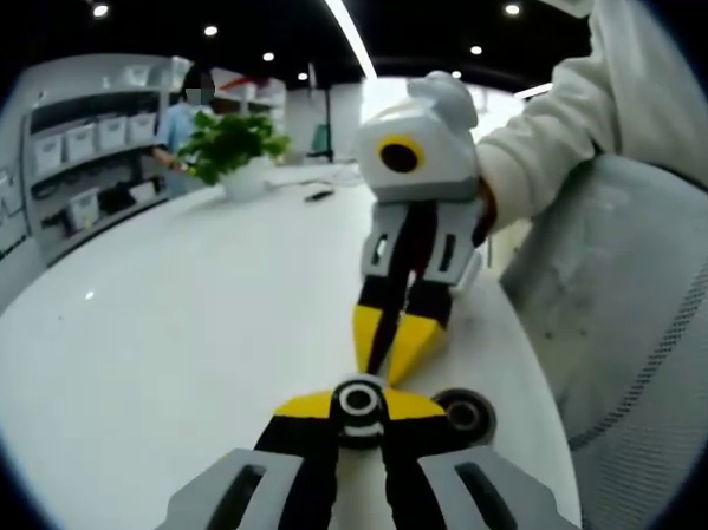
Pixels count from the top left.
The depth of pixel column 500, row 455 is four inches.
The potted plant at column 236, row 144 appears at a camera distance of twenty-four inches.
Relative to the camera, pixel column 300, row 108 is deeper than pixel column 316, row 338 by one hundred fifty-seven inches.
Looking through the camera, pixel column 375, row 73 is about one hundred fifty-three inches away.
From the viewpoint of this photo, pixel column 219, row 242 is fifteen inches away.
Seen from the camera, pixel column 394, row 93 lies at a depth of one hundred fifty-nine inches.
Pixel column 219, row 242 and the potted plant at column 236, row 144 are fifteen inches apart.
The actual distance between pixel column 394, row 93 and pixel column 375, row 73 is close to twenty-three inches.
